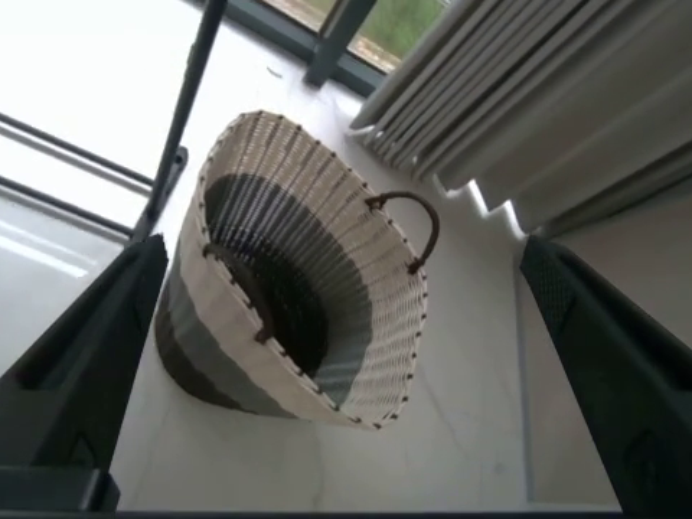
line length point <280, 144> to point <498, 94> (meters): 0.77
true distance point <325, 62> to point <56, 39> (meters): 0.79
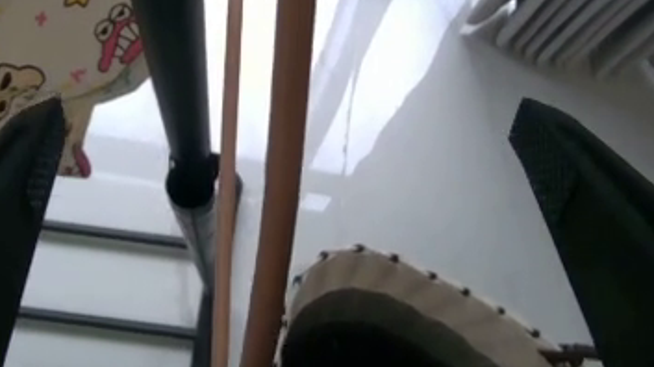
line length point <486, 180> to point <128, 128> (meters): 0.71
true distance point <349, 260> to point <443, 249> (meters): 0.54
